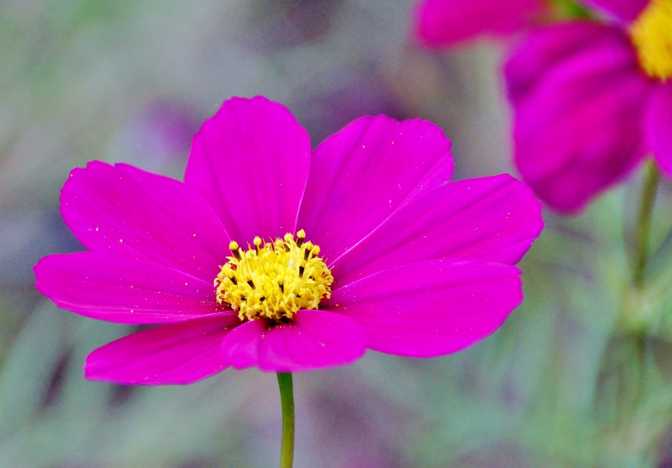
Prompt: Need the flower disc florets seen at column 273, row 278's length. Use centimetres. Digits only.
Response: 1.6

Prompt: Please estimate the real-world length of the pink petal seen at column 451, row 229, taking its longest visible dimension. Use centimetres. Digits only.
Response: 2.9

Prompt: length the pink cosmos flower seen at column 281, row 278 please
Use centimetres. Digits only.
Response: 7.0

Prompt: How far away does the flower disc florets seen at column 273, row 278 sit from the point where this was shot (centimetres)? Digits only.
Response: 15.7

